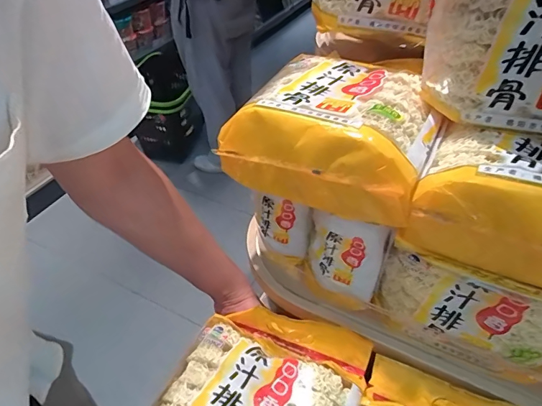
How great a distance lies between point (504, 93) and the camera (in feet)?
1.055

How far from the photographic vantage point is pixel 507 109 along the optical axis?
331 mm

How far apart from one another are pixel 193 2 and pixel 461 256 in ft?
4.647

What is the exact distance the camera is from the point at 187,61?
1625mm

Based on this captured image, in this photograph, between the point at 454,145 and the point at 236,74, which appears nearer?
the point at 454,145

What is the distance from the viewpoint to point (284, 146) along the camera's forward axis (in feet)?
1.208

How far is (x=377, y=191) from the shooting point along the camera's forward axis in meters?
0.339

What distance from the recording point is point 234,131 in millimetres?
388

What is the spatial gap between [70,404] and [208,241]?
0.304m

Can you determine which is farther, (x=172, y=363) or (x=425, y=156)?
(x=172, y=363)

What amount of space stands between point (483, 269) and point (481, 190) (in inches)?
3.59

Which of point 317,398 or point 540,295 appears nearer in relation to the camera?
point 540,295

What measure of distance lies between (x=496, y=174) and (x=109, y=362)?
1300 millimetres

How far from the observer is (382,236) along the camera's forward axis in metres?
0.415

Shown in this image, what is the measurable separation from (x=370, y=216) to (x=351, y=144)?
3.06 inches

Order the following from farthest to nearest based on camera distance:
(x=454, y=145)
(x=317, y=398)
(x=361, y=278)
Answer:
(x=361, y=278), (x=317, y=398), (x=454, y=145)

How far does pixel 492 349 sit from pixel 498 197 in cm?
19.7

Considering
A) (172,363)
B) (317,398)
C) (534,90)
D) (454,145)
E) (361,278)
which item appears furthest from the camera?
(172,363)

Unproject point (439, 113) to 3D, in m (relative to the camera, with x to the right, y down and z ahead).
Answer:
(0.163, -0.086, 0.385)

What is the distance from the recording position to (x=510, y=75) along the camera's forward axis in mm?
311

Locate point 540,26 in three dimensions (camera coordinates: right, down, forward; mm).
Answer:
(190, -125, 280)

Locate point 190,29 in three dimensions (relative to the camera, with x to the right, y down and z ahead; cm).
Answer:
(-30.4, -65.7, 150.3)

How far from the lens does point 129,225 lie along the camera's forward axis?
476 millimetres
